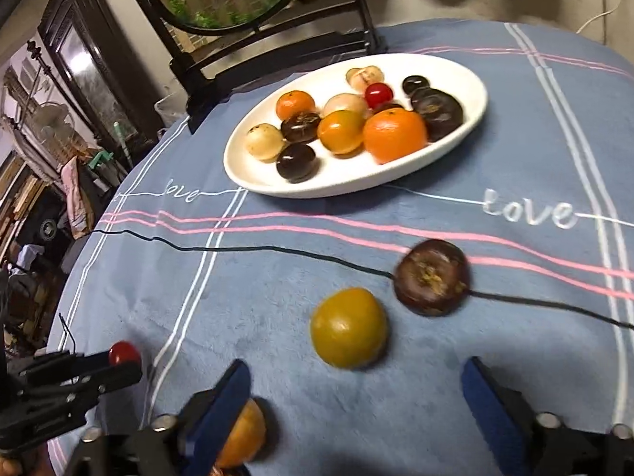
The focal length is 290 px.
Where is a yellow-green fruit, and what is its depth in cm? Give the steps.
Pixel: (348, 328)
Edges: (314, 349), (385, 311)
Size in pixels = √((385 - 314)² + (349 - 311)²) = 81 px
Actual size ≈ 4.0 cm
Distance from the camera = focal length · actual size / size in pixels = 290 · 4.0 / 81 = 14.3 cm
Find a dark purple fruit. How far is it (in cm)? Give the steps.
Pixel: (431, 277)
Edges: (407, 307), (460, 249)
Size in pixels = √((460 - 407)² + (307 - 249)²) = 79 px
Actual size ≈ 4.2 cm
Distance from the camera = focal length · actual size / size in pixels = 290 · 4.2 / 79 = 15.4 cm
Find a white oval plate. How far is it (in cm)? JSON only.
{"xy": [475, 81], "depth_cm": 20.5}
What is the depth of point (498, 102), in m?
0.219
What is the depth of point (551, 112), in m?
0.193
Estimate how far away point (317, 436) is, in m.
0.141
